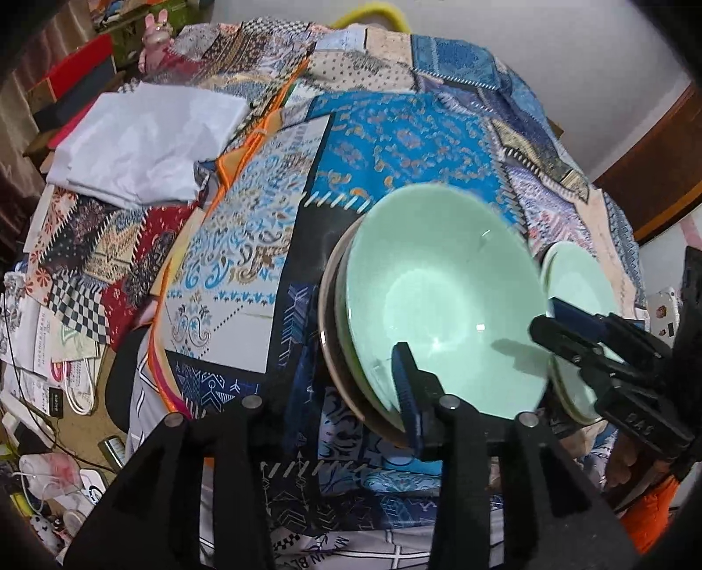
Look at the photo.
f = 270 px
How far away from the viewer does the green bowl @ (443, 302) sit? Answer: 167 mm.
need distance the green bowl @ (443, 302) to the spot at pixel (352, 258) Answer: 83 mm.
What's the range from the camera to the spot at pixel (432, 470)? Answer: 142 mm.
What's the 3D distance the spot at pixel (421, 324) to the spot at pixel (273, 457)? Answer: 117 mm.
